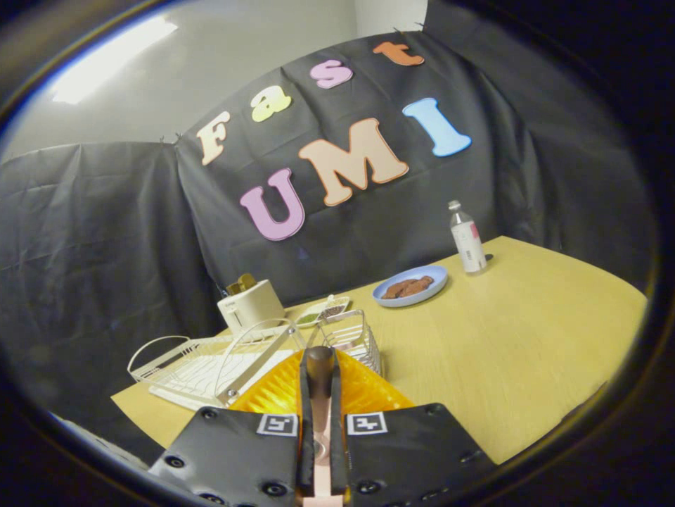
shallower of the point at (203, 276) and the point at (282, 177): The point at (282, 177).
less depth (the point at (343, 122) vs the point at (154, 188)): The point at (343, 122).
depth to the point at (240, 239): 1063 mm.
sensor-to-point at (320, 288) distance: 971 mm.
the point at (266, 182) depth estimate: 962 mm.
